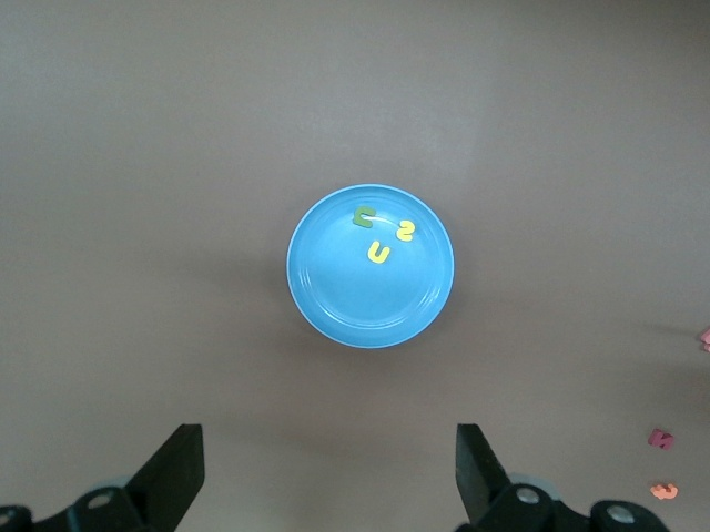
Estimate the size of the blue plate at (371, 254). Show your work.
Physical size: about 19.6 cm
Opposite edges: (287, 266), (453, 266)
Apparent size = 453 - 287 = 166 px
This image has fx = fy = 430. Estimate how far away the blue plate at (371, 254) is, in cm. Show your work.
Depth = focal length * physical size / apparent size = 430 * 19.6 / 166 = 50.8 cm
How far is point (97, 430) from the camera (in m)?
0.580
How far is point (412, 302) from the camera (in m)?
0.532
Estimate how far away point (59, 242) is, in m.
0.534
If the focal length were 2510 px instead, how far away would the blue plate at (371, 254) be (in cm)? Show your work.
Depth = focal length * physical size / apparent size = 2510 * 19.6 / 166 = 296.4 cm
